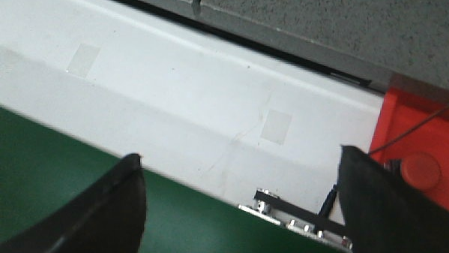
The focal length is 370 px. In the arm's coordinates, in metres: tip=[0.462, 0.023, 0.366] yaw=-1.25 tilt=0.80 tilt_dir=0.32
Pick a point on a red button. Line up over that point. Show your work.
Red button: pixel (420, 170)
Where the gripper would land: (249, 228)
Error right in the picture ~ 0.169 m
Error up in the picture ~ 0.048 m
Picture right, in the arm's axes = (cos(yaw), sin(yaw)) = (cos(-1.25), sin(-1.25)) = (0.315, -0.949)
Picture up, in the arm's axes = (-sin(yaw), cos(yaw)) = (0.949, 0.315)
Move = error right * picture right + error up * picture up = 0.169 * (0.315, -0.949) + 0.048 * (0.949, 0.315) = (0.099, -0.145) m
Target = tip + move = (0.462, 0.023) + (0.099, -0.145) = (0.561, -0.122) m
Length of the move = sqrt(0.099**2 + (-0.145)**2) = 0.176 m
Lined up before moving (within 0.02 m)? 0.176 >= 0.02, so no
